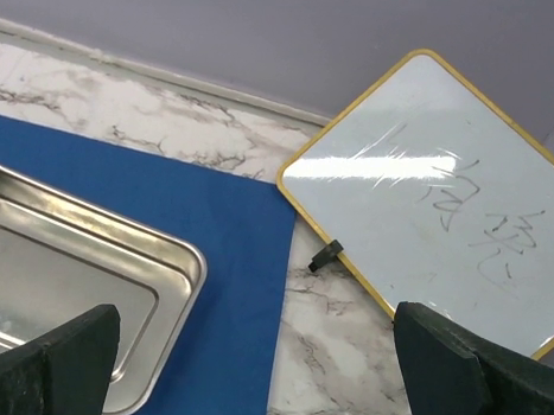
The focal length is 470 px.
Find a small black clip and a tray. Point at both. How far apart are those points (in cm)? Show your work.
Small black clip: pixel (325, 256), depth ≈ 45.4 cm
Tray: pixel (38, 282), depth ≈ 40.2 cm
Gap across the image ≈ 25.4 cm
Depth gap = 45.4 − 40.2 = 5.2 cm
Total distance = √(gap across the image² + depth gap²) = √(25.4² + 5.2²) = 25.9 cm
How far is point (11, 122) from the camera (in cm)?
47.6
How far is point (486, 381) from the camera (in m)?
0.088
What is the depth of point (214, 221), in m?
0.472
